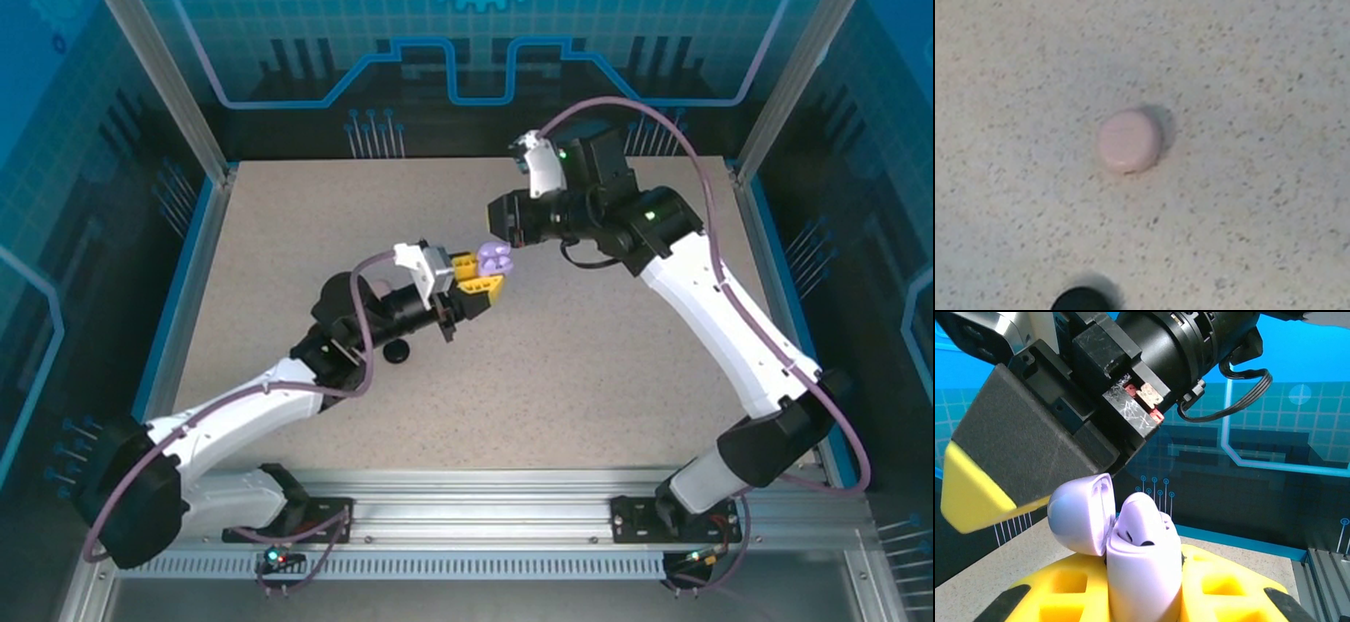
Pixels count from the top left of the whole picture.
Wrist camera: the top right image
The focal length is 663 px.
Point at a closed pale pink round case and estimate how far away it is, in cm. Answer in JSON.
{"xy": [1128, 140], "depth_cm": 48.1}
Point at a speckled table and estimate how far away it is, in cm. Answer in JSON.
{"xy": [1325, 19], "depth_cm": 46.7}
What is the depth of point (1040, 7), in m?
0.602
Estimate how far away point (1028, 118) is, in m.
0.557
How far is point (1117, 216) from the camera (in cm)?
48.1
